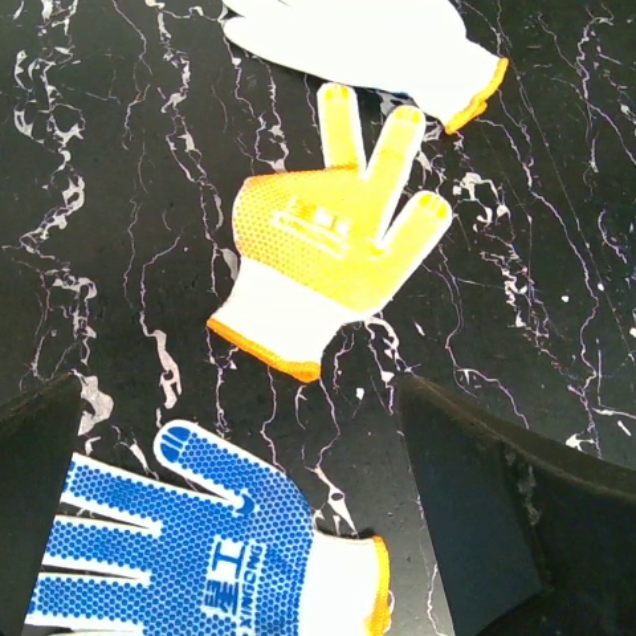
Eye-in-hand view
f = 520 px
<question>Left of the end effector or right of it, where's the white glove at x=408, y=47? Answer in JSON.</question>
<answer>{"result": "right"}</answer>
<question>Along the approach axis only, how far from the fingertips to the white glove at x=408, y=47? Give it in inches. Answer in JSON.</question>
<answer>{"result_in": 13.0}</answer>
